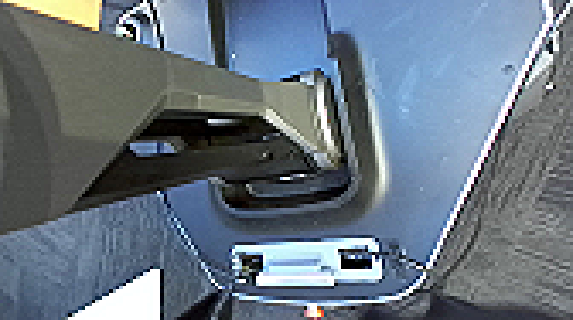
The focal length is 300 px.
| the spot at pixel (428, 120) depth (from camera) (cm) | 35.9 |
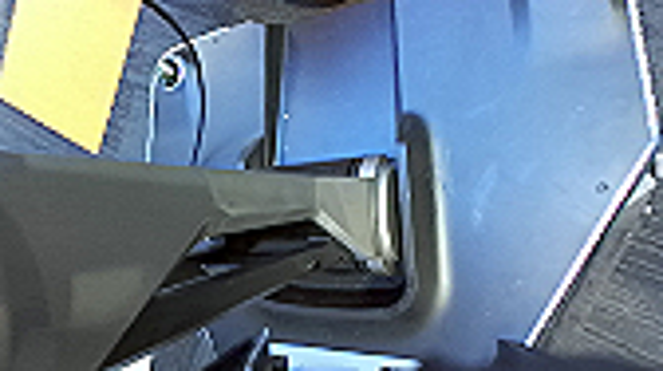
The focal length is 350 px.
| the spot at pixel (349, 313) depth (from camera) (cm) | 38.3 |
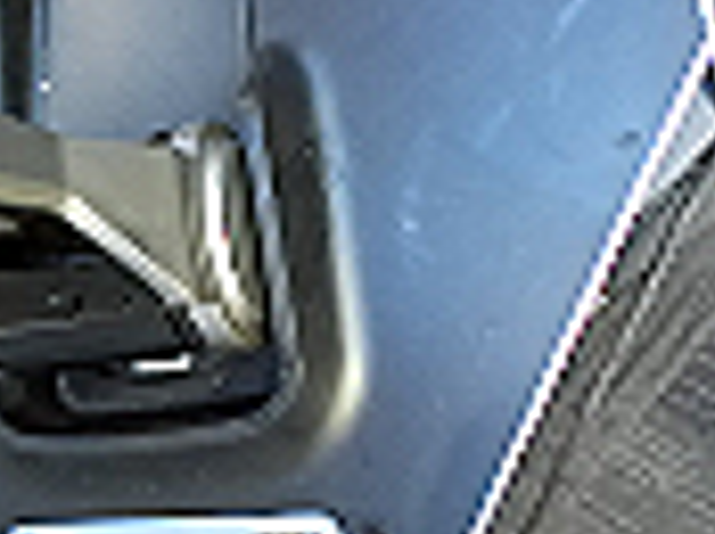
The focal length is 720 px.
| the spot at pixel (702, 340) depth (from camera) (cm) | 58.6 |
